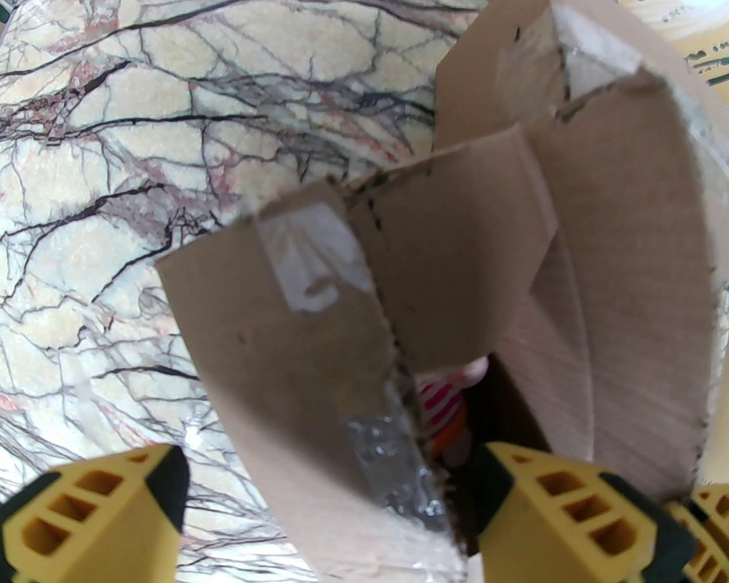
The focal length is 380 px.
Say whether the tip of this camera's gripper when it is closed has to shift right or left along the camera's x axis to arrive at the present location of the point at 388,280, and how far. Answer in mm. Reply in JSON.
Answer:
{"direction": "right", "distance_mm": 22}

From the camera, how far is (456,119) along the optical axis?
0.220 m

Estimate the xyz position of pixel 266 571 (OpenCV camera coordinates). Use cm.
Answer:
(-6.6, 29.9, 29.4)

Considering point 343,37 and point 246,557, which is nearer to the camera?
point 343,37

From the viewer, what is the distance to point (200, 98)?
0.257 meters

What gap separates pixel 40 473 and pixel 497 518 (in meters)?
0.437

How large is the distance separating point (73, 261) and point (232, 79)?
0.195m

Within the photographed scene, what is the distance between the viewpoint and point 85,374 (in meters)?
0.267

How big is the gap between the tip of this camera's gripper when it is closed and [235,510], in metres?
0.265

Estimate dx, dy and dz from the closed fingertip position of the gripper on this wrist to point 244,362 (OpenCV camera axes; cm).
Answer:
(-1.9, -2.3, 1.1)

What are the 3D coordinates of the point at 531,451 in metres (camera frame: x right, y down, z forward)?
(0.050, 0.043, 0.077)

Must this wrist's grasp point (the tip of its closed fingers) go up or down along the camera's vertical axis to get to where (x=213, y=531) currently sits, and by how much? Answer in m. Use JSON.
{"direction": "down", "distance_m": 0.193}

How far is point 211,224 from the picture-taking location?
266 millimetres

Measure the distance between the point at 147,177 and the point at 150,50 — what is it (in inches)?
4.67

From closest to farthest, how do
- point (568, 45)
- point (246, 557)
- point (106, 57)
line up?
1. point (568, 45)
2. point (106, 57)
3. point (246, 557)

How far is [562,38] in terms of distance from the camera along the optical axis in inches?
3.99

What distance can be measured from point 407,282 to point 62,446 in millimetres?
365

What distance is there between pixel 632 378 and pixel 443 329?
67 mm

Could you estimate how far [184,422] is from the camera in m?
0.276

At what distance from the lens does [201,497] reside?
28.2cm

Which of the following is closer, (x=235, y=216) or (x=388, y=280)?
(x=388, y=280)

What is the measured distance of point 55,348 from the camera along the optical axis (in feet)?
0.863

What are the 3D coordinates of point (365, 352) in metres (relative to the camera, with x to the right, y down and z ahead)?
(0.008, 0.018, 0.094)

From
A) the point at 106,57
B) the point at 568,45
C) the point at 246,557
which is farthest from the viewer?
the point at 246,557

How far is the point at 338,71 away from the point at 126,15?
0.216 m

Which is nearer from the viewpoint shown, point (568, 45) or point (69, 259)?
point (568, 45)

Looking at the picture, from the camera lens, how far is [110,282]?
10.37 inches
